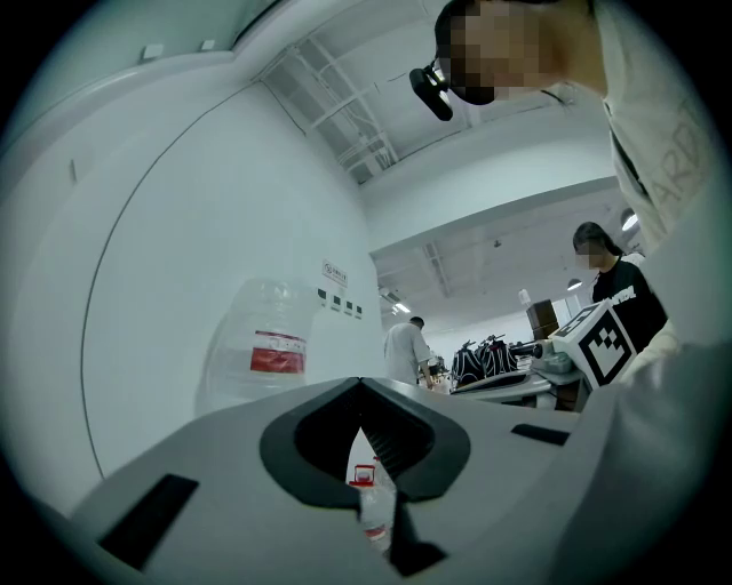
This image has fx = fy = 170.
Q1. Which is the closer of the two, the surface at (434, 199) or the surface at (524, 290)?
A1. the surface at (524, 290)

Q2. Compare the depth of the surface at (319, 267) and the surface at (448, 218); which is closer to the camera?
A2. the surface at (319, 267)

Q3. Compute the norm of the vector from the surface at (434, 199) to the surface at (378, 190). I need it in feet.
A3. about 2.6 ft

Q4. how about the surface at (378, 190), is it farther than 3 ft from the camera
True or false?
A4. true

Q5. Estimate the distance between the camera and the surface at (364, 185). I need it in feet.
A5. about 7.3 ft

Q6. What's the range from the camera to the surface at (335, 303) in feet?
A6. about 3.6 ft

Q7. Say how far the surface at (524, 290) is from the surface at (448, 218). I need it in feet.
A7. about 3.1 ft

